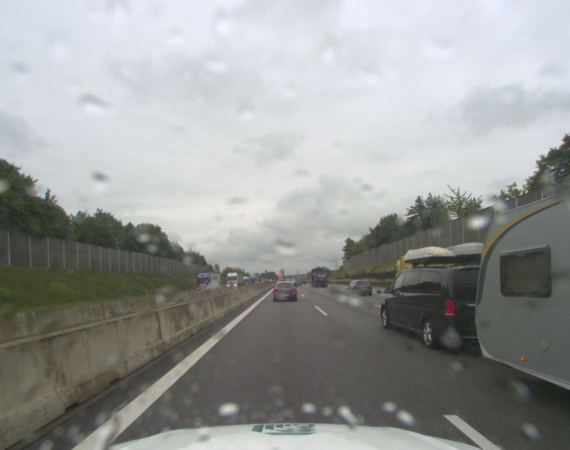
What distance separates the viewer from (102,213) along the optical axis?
77548 mm

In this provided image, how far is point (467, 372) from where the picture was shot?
602 centimetres

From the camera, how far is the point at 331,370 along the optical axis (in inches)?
244

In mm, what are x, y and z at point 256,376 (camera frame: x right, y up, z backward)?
(-462, -2360, -5819)

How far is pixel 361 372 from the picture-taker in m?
6.09

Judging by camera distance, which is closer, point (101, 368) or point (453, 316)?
point (101, 368)

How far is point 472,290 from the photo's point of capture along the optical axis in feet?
21.3

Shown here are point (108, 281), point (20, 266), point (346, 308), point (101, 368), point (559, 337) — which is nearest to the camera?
point (559, 337)

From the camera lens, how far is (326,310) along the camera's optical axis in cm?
1886

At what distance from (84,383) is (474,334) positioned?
19.7 feet

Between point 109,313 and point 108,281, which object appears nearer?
point 109,313

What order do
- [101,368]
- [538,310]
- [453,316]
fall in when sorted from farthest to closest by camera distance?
[453,316]
[101,368]
[538,310]

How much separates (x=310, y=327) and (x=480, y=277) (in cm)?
636

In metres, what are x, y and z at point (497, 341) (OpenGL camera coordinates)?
(3.47, -1.89, -6.16)

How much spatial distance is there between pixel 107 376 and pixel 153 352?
1948 mm

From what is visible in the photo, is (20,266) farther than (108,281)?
No

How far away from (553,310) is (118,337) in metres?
5.98

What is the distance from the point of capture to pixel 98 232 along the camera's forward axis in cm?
7356

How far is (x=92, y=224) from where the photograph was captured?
72711 mm

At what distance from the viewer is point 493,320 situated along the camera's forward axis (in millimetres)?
6210

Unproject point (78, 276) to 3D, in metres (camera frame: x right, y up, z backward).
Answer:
(-31.43, -7.88, -57.54)

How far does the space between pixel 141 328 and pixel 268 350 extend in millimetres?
2639

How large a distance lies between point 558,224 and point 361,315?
12.2 meters
